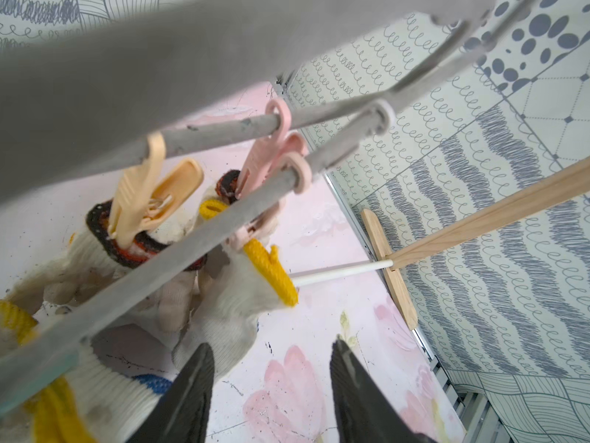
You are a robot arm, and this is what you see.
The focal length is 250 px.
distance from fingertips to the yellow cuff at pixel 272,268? approximately 4.5 cm
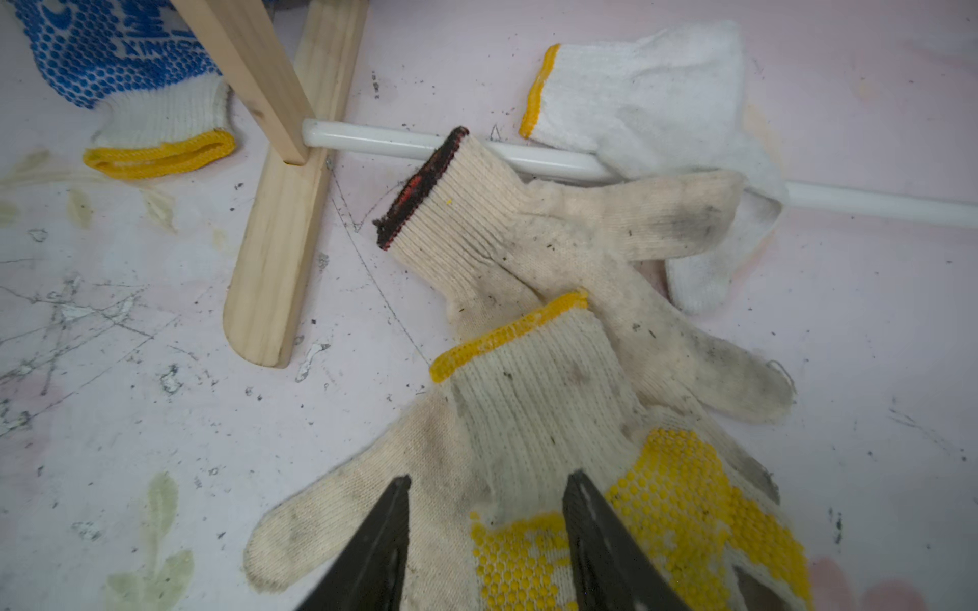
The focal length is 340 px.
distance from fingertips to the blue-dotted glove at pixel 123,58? approximately 29.6 cm
